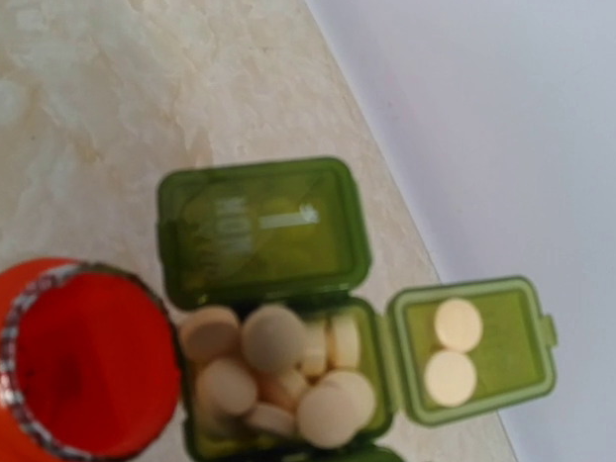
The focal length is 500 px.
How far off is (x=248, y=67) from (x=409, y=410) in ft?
0.951

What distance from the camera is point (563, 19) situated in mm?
360

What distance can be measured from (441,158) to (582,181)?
12.7 cm

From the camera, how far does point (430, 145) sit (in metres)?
0.455

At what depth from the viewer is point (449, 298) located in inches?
4.03

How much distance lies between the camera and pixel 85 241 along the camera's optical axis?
0.209 m

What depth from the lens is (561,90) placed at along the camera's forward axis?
0.381 m

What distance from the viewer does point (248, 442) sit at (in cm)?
8.8

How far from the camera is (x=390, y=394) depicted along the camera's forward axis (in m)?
0.093

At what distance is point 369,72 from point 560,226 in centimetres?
22.2

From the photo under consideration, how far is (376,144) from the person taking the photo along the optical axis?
0.446 metres

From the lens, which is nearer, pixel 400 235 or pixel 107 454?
pixel 107 454

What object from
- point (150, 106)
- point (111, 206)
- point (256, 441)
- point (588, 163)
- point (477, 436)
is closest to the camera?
point (256, 441)

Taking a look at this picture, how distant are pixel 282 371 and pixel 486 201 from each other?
0.399m

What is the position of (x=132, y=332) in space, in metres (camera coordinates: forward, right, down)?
(0.102, -0.037, 0.022)

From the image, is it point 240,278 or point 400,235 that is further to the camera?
point 400,235

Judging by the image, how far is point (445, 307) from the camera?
3.92 inches

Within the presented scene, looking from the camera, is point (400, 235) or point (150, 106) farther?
point (400, 235)

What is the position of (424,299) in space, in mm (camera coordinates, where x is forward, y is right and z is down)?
(101, 24, 14)

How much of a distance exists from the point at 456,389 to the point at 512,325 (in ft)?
0.069

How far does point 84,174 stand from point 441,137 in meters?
0.325

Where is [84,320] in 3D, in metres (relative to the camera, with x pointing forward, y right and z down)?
(0.095, -0.045, 0.018)

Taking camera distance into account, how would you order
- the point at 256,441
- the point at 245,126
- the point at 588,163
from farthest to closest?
the point at 588,163
the point at 245,126
the point at 256,441
